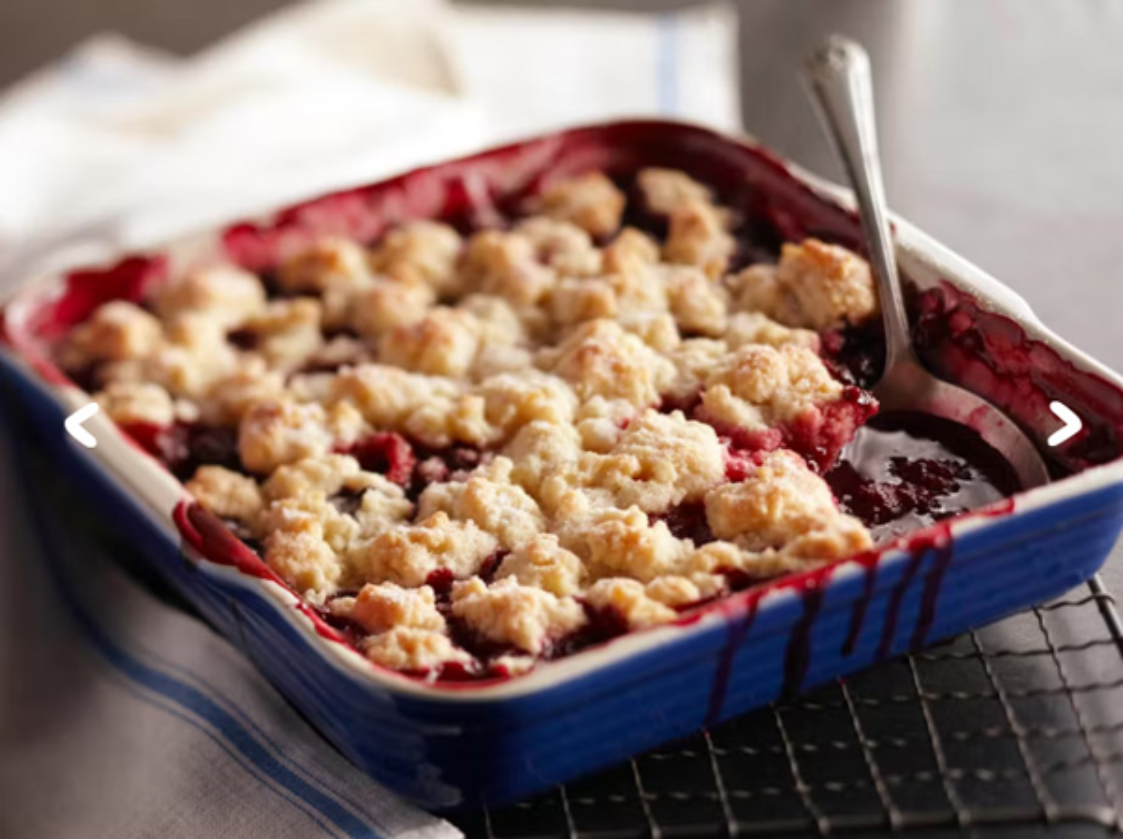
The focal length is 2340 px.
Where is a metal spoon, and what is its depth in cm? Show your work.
Pixel: (865, 175)
Endpoints: (816, 51), (1022, 485)
Apparent span = √((1022 - 816)² + (485 - 51)²) = 480 px
Actual span ≈ 15.5 cm
Distance = focal length · actual span / apparent span = 2340 · 15.5 / 480 = 75.6 cm
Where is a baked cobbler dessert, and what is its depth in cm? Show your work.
Pixel: (515, 416)
Endpoints: (103, 409), (979, 476)
Apparent span = √((979 - 103)² + (476 - 409)²) = 879 px
Actual span ≈ 27.8 cm
Distance = focal length · actual span / apparent span = 2340 · 27.8 / 879 = 74.0 cm
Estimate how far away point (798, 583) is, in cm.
62.6
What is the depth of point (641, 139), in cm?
87.9
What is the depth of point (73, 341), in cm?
83.2
